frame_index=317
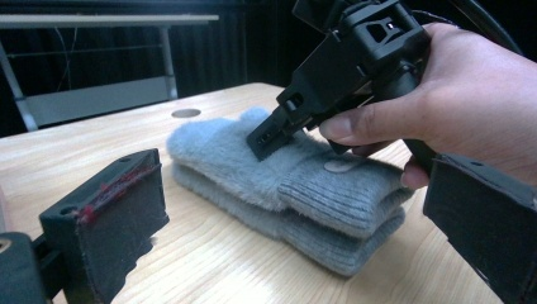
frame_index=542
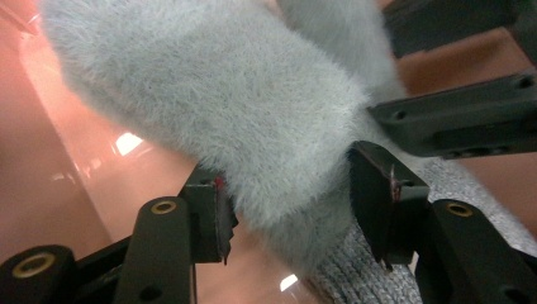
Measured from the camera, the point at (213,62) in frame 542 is 3.4 in away.
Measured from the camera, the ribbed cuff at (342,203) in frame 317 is 6.2 in away.
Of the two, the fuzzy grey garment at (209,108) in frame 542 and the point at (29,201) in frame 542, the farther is the point at (29,201) in frame 542.
